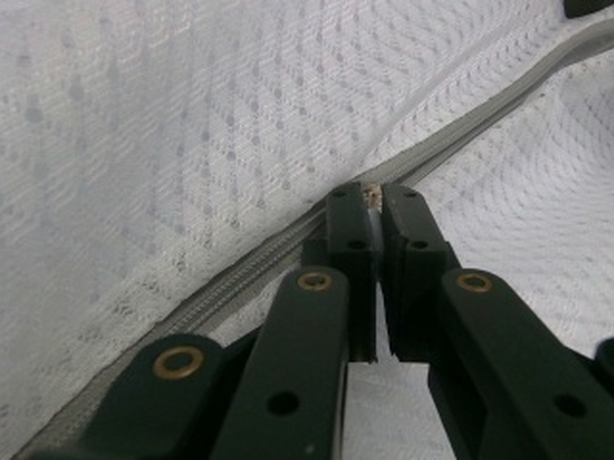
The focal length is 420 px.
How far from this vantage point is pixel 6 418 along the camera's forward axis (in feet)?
0.270

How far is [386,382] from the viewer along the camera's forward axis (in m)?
0.098

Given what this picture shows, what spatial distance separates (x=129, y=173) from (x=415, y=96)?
9.1cm

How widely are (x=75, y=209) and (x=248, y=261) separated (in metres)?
0.038

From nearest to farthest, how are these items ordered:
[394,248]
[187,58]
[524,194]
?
1. [394,248]
2. [187,58]
3. [524,194]

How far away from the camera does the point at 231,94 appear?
114 millimetres

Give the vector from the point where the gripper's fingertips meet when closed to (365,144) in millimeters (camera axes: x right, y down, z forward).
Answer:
(3, -20, 14)

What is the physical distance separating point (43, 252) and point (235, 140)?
50mm

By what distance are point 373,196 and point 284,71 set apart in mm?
45

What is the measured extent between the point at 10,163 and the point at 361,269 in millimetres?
75

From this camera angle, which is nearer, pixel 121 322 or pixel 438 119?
pixel 121 322

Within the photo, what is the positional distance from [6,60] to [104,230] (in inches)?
1.62

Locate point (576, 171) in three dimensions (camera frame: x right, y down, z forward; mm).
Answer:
(115, -25, 167)

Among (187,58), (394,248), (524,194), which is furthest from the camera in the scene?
(524,194)

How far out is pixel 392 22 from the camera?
0.141 meters

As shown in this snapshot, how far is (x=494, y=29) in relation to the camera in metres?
0.166

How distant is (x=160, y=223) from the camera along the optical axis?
0.329ft

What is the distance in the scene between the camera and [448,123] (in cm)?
13.5

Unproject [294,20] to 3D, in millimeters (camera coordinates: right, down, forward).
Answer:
(-4, -63, 125)

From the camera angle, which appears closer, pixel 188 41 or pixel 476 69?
pixel 188 41

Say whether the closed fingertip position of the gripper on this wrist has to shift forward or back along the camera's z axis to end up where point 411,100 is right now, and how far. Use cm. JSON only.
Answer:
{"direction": "forward", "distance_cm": 2.9}

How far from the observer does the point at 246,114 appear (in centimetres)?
11.5

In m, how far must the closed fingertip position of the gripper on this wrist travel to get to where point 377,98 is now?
0.041

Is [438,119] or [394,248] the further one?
[438,119]

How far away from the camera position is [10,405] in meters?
0.082

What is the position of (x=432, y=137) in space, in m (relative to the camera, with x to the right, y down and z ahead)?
(0.040, -0.030, 0.130)

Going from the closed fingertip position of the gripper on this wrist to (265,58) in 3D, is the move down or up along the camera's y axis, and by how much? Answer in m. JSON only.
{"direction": "up", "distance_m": 0.044}
